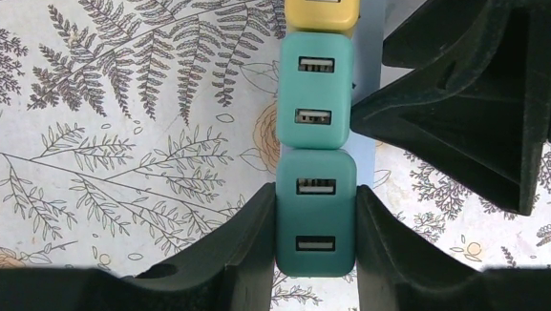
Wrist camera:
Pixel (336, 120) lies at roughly 14.0 cm from the camera.
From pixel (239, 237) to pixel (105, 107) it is 15.5 cm.
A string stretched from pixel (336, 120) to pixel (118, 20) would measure 13.9 cm.
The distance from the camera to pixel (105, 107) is 22.3 cm.
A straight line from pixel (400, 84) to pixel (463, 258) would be 12.7 cm long.
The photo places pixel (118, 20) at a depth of 21.7 cm.
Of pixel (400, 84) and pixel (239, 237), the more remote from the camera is pixel (400, 84).
